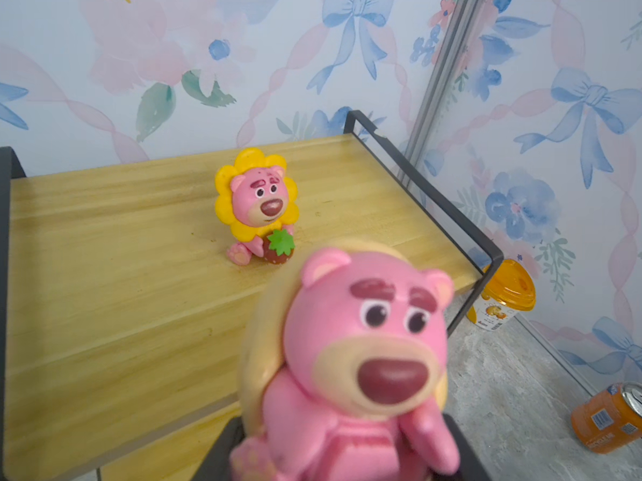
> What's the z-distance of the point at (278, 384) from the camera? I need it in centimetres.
8.4 centimetres from the camera.
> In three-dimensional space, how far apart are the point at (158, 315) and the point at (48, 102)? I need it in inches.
My estimate is 15.6 inches.
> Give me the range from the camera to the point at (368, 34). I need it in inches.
Roughly 24.9 inches from the viewpoint.
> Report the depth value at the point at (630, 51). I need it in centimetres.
50.3 centimetres, roughly.
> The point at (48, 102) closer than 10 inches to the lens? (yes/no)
No.
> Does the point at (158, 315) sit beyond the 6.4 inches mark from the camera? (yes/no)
Yes.
